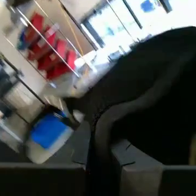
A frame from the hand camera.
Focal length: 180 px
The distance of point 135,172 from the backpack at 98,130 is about 3.9 cm.
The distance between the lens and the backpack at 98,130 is 8.8 cm.
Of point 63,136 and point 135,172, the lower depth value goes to point 135,172.
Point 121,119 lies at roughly 9.2 cm from the camera.
